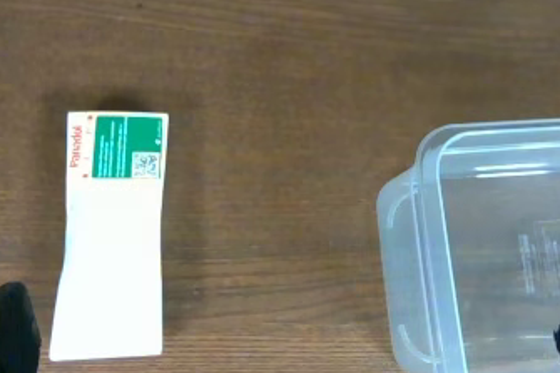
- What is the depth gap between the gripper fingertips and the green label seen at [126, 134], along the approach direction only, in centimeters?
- 17.7 centimeters or so.
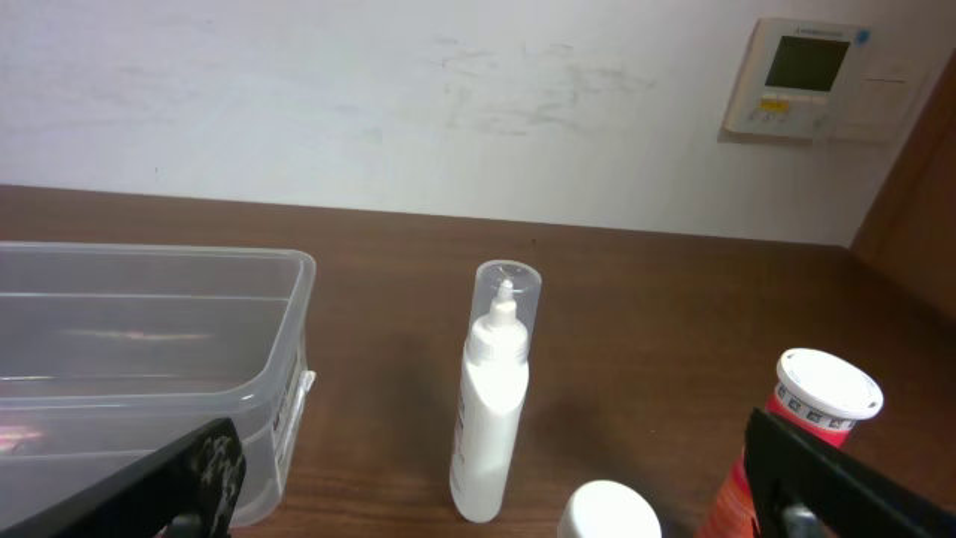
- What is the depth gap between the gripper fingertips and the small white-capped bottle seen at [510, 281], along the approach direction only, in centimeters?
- 11.9 centimeters or so.
